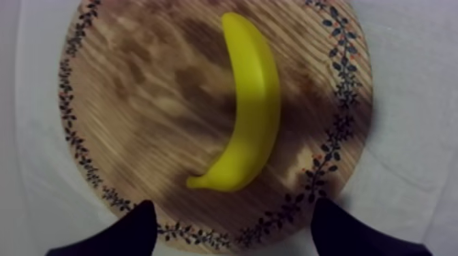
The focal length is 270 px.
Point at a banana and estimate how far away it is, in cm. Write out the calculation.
Pixel: (237, 166)
Edge pixels: (224, 191), (259, 31)
Size in pixels = √((259 - 224)² + (191 - 31)²) = 164 px
Real size ≈ 13.1 cm
Depth = focal length × real size / size in pixels = 270 × 13.1 / 164 = 21.6 cm
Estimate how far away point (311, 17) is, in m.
0.183
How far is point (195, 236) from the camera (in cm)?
25.7
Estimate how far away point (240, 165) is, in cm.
19.9
